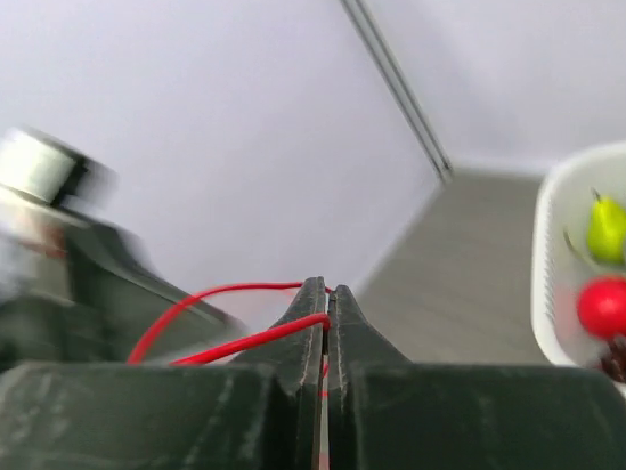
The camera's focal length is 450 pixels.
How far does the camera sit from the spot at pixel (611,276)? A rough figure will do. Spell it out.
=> twenty-two inches
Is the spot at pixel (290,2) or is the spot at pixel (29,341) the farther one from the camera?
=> the spot at pixel (290,2)
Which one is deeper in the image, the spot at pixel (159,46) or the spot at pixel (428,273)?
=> the spot at pixel (428,273)
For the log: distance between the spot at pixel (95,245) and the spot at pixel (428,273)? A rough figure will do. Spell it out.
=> twenty-five inches
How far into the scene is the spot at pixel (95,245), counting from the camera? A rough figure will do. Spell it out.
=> eleven inches
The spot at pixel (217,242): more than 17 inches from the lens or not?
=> yes
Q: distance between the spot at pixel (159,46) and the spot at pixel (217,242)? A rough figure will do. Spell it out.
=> twelve inches
